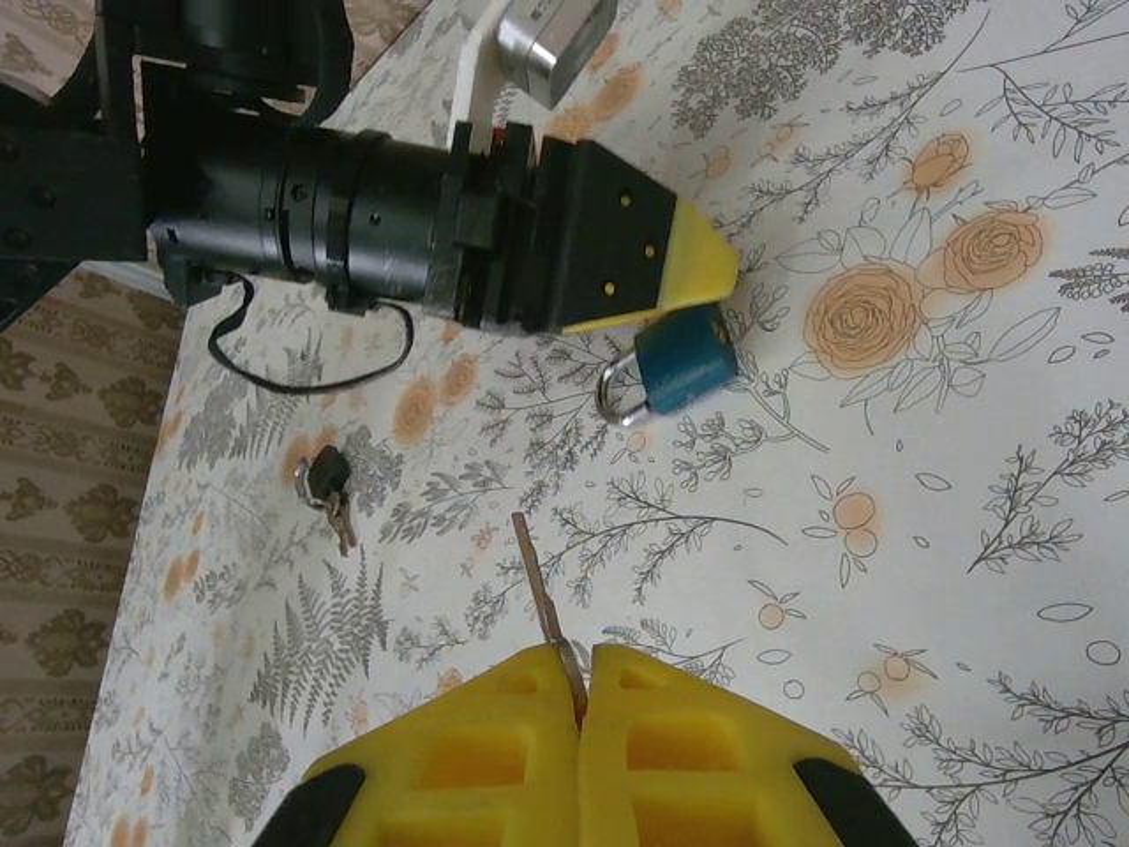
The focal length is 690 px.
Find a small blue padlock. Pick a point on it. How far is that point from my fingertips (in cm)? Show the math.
Where the fingertips would meet: pixel (578, 685), depth ~ 9.3 cm
Small blue padlock: pixel (683, 353), depth ~ 25.4 cm
Ahead = object depth - fingertip depth = 25.4 - 9.3 = 16.1 cm
Right of the fingertips ~ 4.1 cm
Down from the fingertips ~ -6.1 cm
Straight-line distance = sqrt(ahead**2 + right**2 + down**2) = sqrt(16.1**2 + 4.1**2 + (-6.1)**2) = 17.7 cm
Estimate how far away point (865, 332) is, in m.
0.226
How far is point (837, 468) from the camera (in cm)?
22.0
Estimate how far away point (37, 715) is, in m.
0.684
